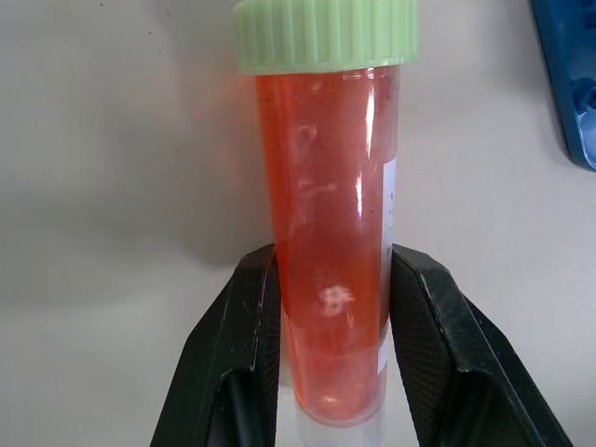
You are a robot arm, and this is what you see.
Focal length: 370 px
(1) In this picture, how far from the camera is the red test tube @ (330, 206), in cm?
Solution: From the lens, the red test tube @ (330, 206) is about 8.0 centimetres away.
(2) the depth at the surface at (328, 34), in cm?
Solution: The camera is separated from the surface at (328, 34) by 6.4 centimetres.
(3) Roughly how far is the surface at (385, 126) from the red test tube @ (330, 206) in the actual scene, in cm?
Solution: The real-world distance between the surface at (385, 126) and the red test tube @ (330, 206) is approximately 2.1 centimetres.
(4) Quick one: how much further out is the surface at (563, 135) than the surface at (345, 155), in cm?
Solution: The offset in depth of the surface at (563, 135) relative to the surface at (345, 155) is 3.1 centimetres.
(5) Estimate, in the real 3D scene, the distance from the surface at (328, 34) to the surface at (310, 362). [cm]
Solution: The segment joining the surface at (328, 34) and the surface at (310, 362) has a length of 8.1 centimetres.
